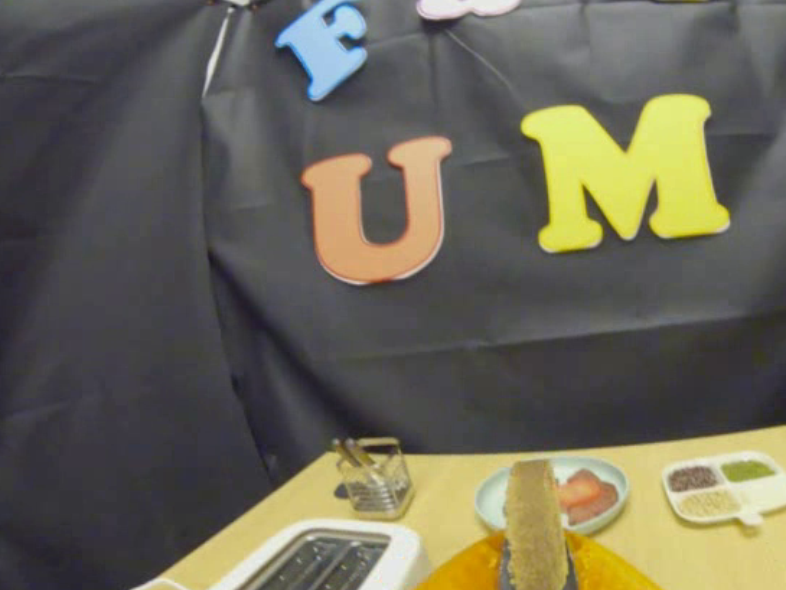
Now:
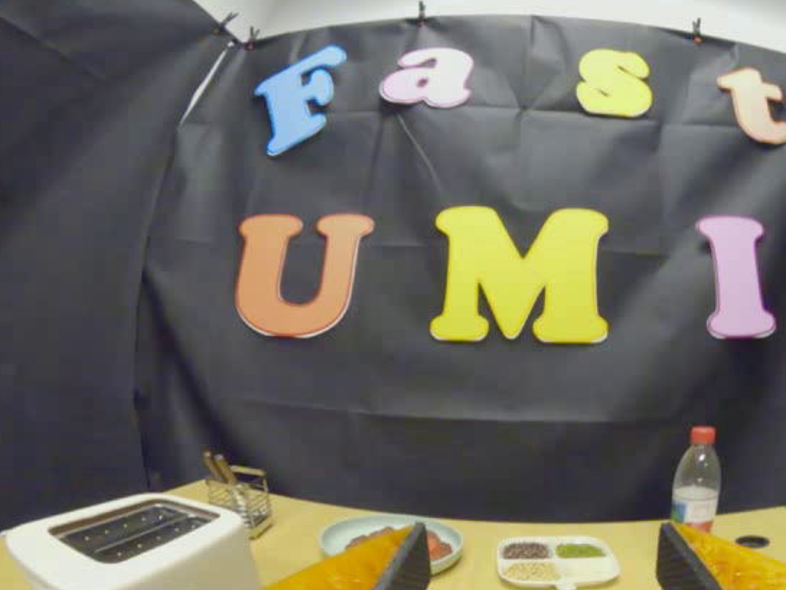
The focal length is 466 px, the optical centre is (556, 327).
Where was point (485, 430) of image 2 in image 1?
[622, 344]
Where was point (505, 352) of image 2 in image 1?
[625, 255]
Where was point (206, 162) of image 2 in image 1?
[245, 125]
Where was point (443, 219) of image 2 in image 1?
[529, 125]
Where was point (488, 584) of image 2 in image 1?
[666, 527]
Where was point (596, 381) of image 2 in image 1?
[726, 273]
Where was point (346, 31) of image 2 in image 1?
out of view
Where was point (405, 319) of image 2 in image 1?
[510, 236]
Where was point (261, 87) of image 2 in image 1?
[282, 38]
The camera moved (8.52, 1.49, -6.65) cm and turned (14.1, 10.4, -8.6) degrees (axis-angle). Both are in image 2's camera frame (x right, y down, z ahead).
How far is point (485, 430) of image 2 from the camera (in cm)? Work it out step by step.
In image 1: (622, 344)
Lens distortion: too large to triangulate
Depth by eye ≈ 87.2 cm
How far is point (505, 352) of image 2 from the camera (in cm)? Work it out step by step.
In image 1: (625, 255)
Lens distortion: too large to triangulate
Depth by eye ≈ 90.6 cm
